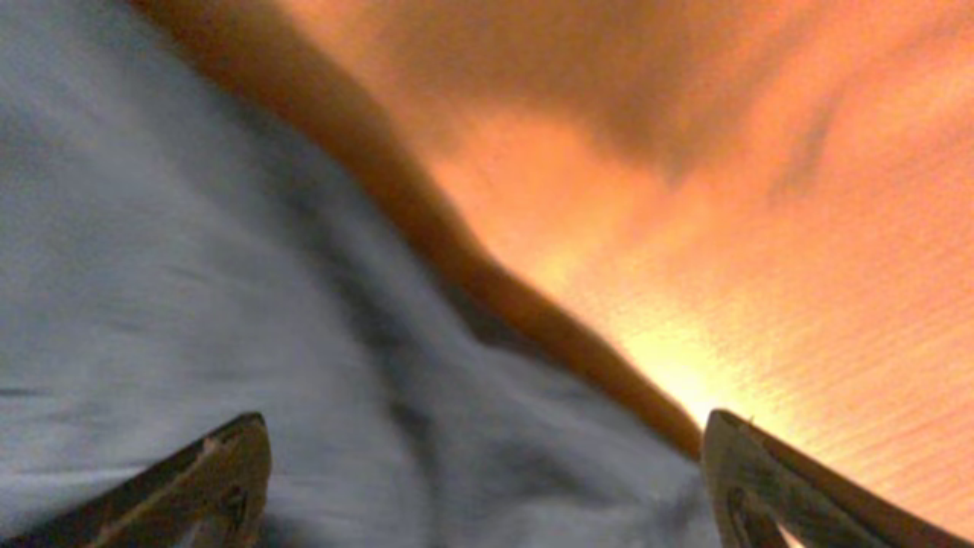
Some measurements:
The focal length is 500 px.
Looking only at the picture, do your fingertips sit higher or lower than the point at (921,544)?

higher

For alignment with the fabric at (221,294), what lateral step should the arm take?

left 95mm

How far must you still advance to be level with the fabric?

85mm

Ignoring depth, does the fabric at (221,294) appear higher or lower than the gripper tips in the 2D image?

higher

